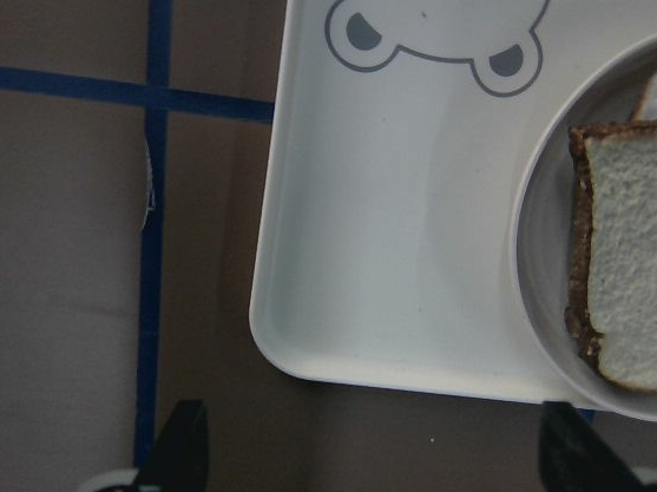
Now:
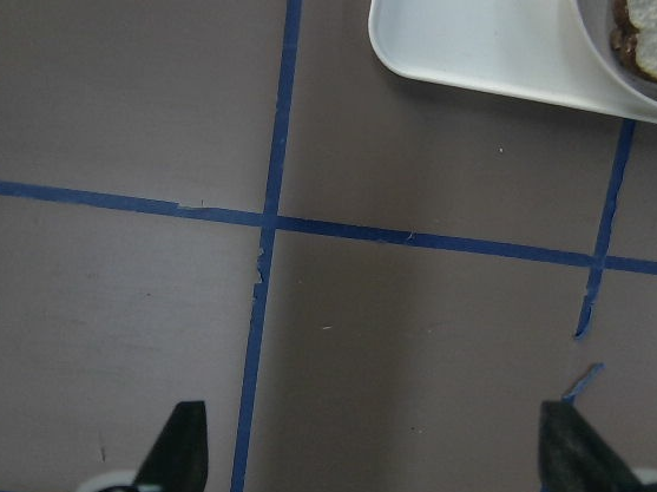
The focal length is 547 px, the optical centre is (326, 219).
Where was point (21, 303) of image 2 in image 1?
out of view
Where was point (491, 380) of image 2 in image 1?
out of view
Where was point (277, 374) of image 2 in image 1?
out of view
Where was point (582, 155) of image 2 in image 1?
[531, 439]
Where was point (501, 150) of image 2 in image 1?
[431, 440]
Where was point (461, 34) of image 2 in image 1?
[375, 313]
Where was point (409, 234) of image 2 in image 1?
out of view
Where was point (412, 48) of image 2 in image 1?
[311, 334]
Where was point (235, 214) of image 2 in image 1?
out of view
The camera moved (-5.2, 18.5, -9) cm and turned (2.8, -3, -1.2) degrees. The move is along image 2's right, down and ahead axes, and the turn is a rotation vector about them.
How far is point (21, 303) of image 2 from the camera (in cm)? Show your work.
Match in image 1: out of view, so can't triangulate
Depth by eye ≈ 38.7 cm
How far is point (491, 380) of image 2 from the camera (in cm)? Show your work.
Match in image 1: out of view, so can't triangulate
Depth by eye ≈ 40.6 cm
